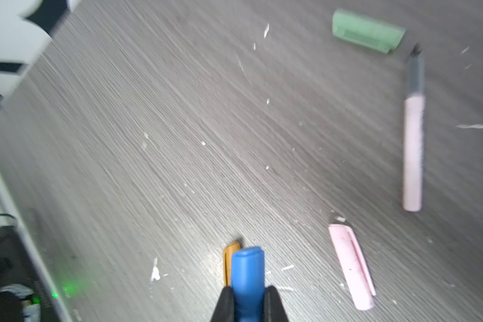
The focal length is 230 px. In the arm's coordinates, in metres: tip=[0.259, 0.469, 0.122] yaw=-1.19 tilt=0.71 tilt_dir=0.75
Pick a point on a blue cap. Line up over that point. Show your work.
Blue cap: at (248, 267)
Where the gripper would land: (246, 297)
Offset right in the picture ≈ 0.004 m
Offset up in the picture ≈ 0.013 m
Picture right, in the arm's axes = (cos(yaw), sin(yaw)) = (cos(-1.19), sin(-1.19)) = (0.372, -0.928)
Picture up, in the arm's axes = (-sin(yaw), cos(yaw)) = (0.928, 0.372)
Move = offset right * picture right + offset up * picture up = 0.004 * (0.372, -0.928) + 0.013 * (0.928, 0.372) = (0.014, 0.001) m
Goal = tip + move = (0.259, 0.469) + (0.014, 0.001) = (0.273, 0.470) m
Distance to move = sqrt(0.014^2 + 0.001^2) = 0.014 m
Already lined up (within 0.02 m)? 0.014 < 0.02, so yes
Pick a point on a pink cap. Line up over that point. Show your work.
Pink cap: at (353, 267)
Where the gripper would land: (246, 297)
Offset right in the picture ≈ 0.054 m
Offset up in the picture ≈ -0.005 m, ignoring height (the point only appears above the landing spot because of the viewpoint)
Picture right, in the arm's axes = (cos(yaw), sin(yaw)) = (cos(-1.19), sin(-1.19)) = (0.372, -0.928)
Picture up, in the arm's axes = (-sin(yaw), cos(yaw)) = (0.928, 0.372)
Move = offset right * picture right + offset up * picture up = 0.054 * (0.372, -0.928) + (-0.005) * (0.928, 0.372) = (0.015, -0.052) m
Goal = tip + move = (0.259, 0.469) + (0.015, -0.052) = (0.274, 0.417) m
Distance to move = sqrt(0.015^2 + (-0.052)^2) = 0.054 m
Already lined up (within 0.02 m)? 0.054 >= 0.02, so no
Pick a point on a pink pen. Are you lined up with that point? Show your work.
Pink pen: at (413, 151)
Where the gripper would land: (246, 297)
Offset right in the picture ≈ 0.101 m
Offset up in the picture ≈ 0.074 m
Picture right, in the arm's axes = (cos(yaw), sin(yaw)) = (cos(-1.19), sin(-1.19)) = (0.372, -0.928)
Picture up, in the arm's axes = (-sin(yaw), cos(yaw)) = (0.928, 0.372)
Move = offset right * picture right + offset up * picture up = 0.101 * (0.372, -0.928) + 0.074 * (0.928, 0.372) = (0.106, -0.066) m
Goal = tip + move = (0.259, 0.469) + (0.106, -0.066) = (0.365, 0.403) m
Distance to move = sqrt(0.106^2 + (-0.066)^2) = 0.125 m
Lined up (within 0.02 m)? 0.125 >= 0.02, so no
